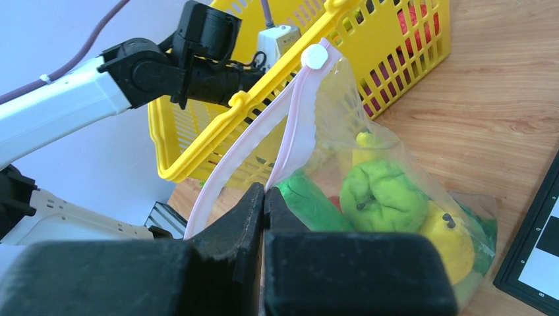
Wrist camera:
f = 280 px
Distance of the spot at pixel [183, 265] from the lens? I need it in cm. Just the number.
3.5

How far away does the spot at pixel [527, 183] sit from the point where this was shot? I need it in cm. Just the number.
32.4

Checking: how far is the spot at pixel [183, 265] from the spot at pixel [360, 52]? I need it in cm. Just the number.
36.8

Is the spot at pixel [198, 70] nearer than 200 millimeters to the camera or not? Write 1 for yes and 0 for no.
0

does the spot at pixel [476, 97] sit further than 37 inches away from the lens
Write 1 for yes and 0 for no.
0

